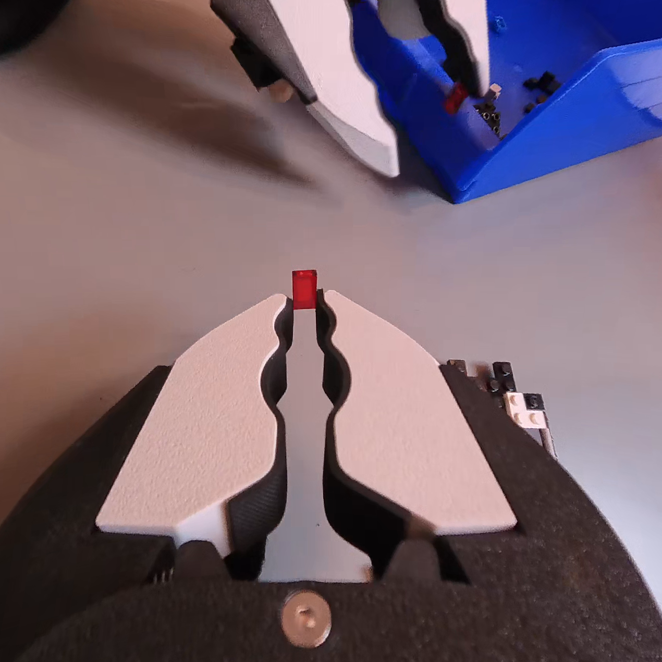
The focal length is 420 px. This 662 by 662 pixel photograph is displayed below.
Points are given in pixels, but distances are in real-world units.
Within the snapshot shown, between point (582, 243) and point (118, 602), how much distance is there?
29.7 centimetres

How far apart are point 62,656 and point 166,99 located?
0.264m

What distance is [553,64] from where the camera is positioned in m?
0.342

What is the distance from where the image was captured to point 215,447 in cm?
7.5

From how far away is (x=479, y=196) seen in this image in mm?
263

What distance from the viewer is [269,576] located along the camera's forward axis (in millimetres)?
155

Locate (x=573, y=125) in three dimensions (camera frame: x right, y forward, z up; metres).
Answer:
(0.120, 0.217, 0.103)

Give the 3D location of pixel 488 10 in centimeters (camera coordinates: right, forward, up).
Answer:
(12.9, 35.5, 26.8)

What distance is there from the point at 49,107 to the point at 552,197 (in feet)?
0.993

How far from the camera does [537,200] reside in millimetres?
276

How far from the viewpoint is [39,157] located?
200 mm

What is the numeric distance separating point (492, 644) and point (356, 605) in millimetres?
16

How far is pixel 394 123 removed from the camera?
273 millimetres

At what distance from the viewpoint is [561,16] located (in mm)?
378

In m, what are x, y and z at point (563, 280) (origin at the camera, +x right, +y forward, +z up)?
(0.133, 0.253, 0.030)

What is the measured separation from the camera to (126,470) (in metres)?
0.070
